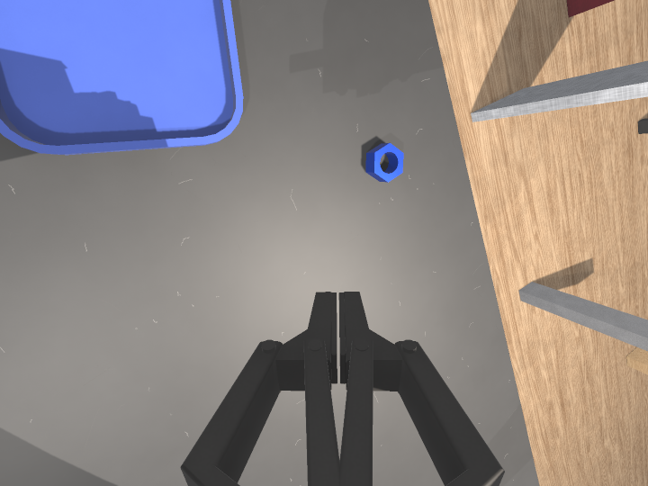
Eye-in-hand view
Looking at this photo, what's the depth of the point at [130, 26]?
25.1 cm
Depth comparison between the point at [569, 76] and the nut at [392, 162]: which is farther?
the point at [569, 76]
Tell me whether the point at [563, 307] is closer to the camera than the point at [336, 176]. Answer yes or no.
no
Estimate the extra distance from the camera to the point at [567, 315] compared with the point at [114, 80].
141.1 cm
how far is it the nut at [392, 162] to the point at [130, 26]
24.1 cm
